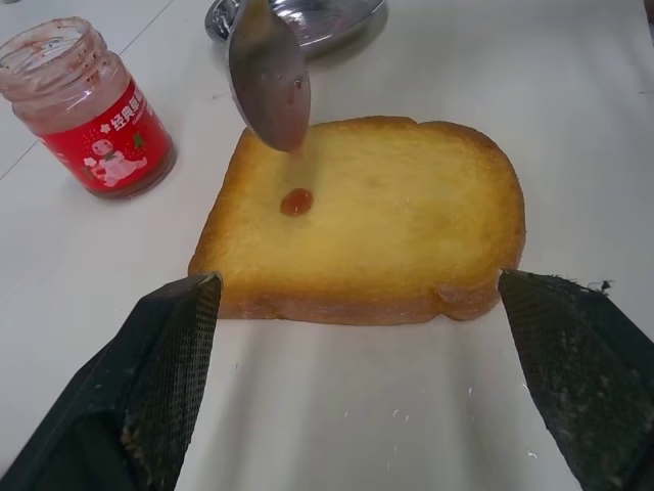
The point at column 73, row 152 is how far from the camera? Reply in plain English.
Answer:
The depth is 20.1 centimeters.
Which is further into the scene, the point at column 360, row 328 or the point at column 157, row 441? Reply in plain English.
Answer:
It's the point at column 360, row 328.
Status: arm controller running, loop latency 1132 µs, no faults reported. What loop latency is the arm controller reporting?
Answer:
1132 µs
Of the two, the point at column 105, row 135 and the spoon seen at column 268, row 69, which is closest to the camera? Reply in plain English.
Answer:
The spoon seen at column 268, row 69 is nearer.
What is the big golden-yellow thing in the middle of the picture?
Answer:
A slice of bread
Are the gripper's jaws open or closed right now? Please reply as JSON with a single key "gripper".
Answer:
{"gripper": "open"}
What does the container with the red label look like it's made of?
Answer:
Clear glass or plastic
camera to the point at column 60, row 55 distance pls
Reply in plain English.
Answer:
I'd estimate 18.0 centimeters.
